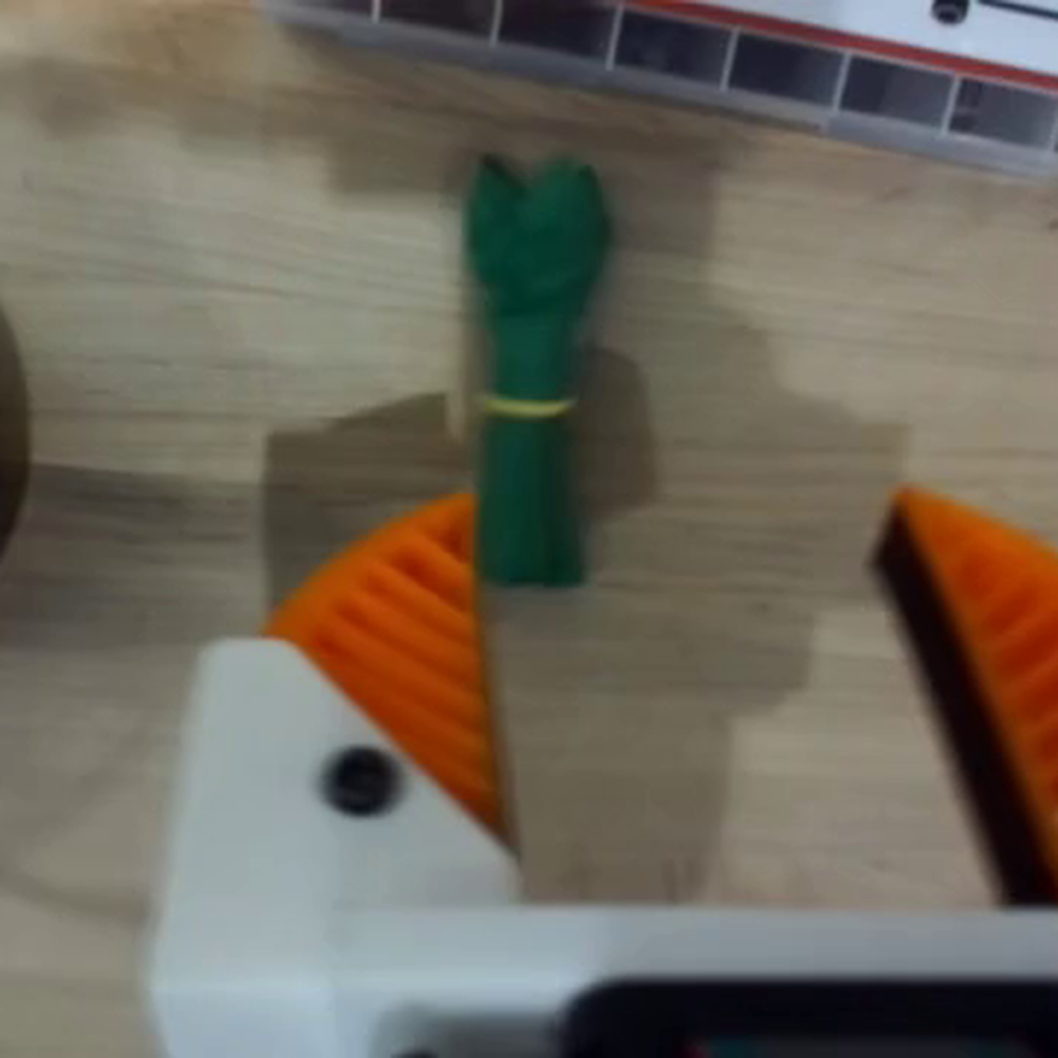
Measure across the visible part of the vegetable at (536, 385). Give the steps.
Actual span ~ 8.9 cm
Edge pixels: (536, 171), (536, 586)
Apparent span = 586 - 171 = 415 px
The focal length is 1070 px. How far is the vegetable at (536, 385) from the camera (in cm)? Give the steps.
Depth = focal length * actual span / apparent span = 1070 * 8.9 / 415 = 22.9 cm
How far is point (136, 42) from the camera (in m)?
0.227
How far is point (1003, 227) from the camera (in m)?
0.245
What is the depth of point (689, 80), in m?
0.211
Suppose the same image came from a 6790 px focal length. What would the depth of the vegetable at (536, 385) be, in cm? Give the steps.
Depth = focal length * actual span / apparent span = 6790 * 8.9 / 415 = 145.6 cm
